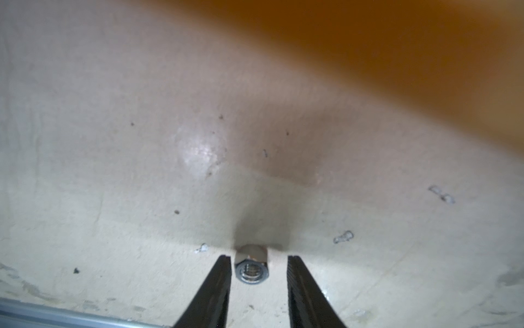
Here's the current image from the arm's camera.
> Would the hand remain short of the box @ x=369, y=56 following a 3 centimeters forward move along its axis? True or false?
false
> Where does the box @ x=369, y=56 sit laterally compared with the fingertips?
Approximately 0.041 meters to the right.
